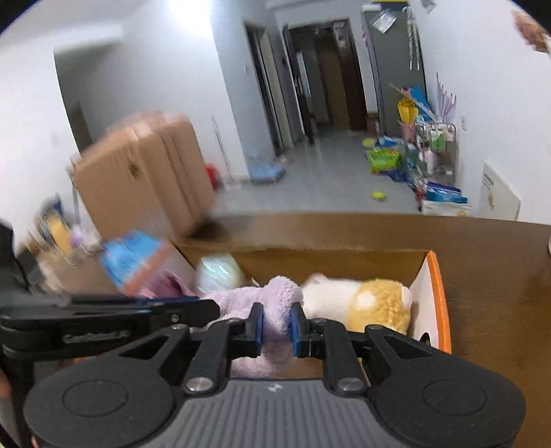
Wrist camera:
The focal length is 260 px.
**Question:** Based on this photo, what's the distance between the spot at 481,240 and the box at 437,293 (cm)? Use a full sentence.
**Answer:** In the real scene, the spot at 481,240 and the box at 437,293 are separated by 23cm, point to point.

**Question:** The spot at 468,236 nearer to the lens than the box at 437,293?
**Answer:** nope

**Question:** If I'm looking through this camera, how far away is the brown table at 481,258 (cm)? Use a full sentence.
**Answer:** The brown table at 481,258 has a depth from the camera of 28cm.

